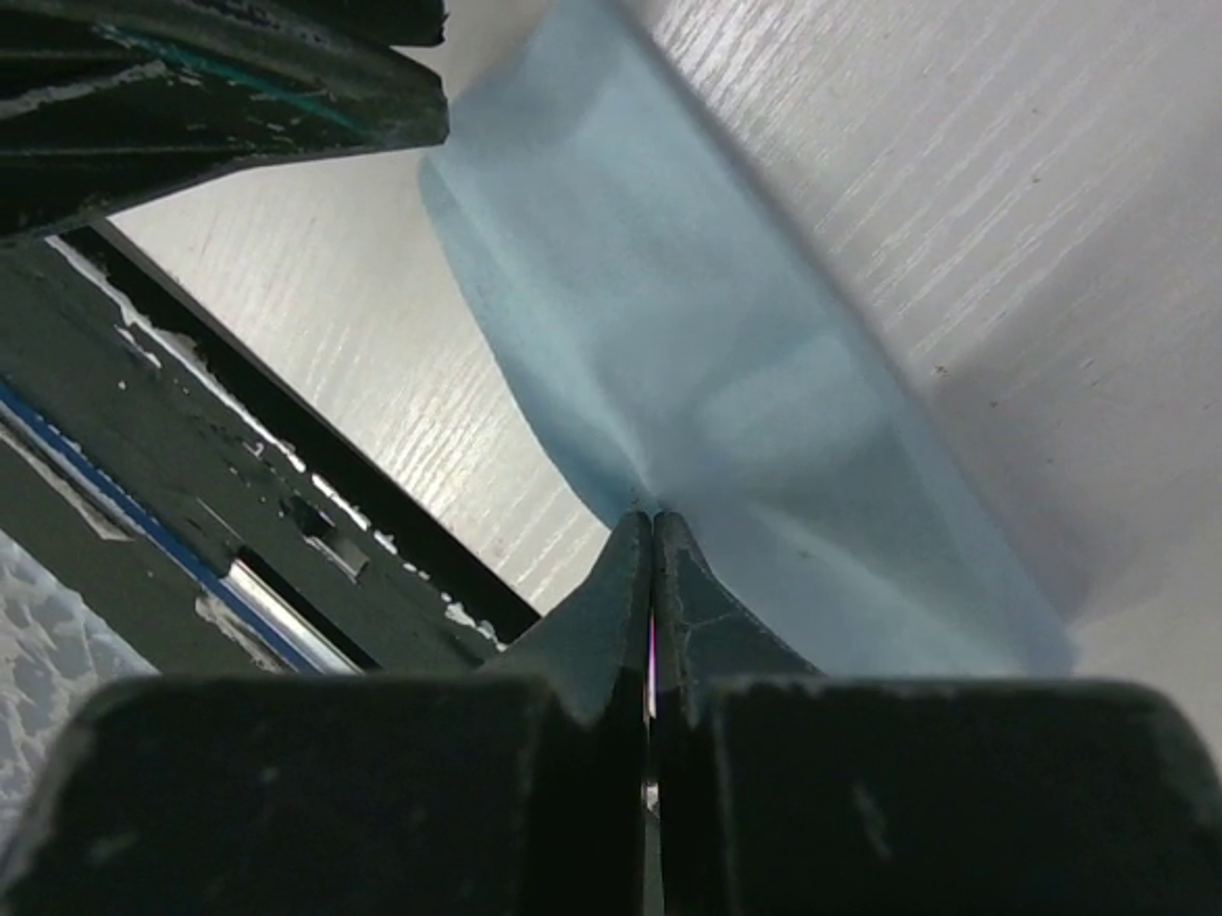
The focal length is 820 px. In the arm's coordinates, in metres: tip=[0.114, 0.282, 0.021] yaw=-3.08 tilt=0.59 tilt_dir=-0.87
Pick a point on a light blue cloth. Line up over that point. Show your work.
Light blue cloth: pixel (685, 365)
Spot straight below the gripper: (672, 504)
Error right in the image ≈ 0.002 m
Error up in the image ≈ 0.029 m
Image right, in the arm's axes = (cos(yaw), sin(yaw)) = (cos(-3.08), sin(-3.08)) = (-0.998, -0.062)
Image up, in the arm's axes = (-sin(yaw), cos(yaw)) = (0.062, -0.998)
Move = error right * image right + error up * image up = 0.002 * (-0.998, -0.062) + 0.029 * (0.062, -0.998) = (0.000, -0.029) m
Target = tip + move = (0.114, 0.282) + (0.000, -0.029) = (0.114, 0.253) m
Distance to move = sqrt(0.000^2 + (-0.029)^2) = 0.029 m
Lined up before the move (within 0.02 m)? 0.029 >= 0.02, so no
